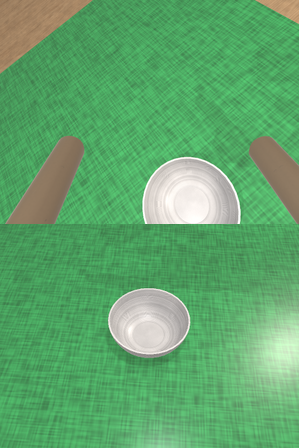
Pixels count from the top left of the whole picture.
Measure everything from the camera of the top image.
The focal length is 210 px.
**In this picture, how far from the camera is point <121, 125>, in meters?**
0.51 meters from the camera.

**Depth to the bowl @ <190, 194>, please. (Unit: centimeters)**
40 centimeters or so.

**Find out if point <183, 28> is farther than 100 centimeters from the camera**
no

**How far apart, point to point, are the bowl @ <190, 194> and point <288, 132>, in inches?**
approx 9 inches

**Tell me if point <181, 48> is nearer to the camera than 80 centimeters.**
yes

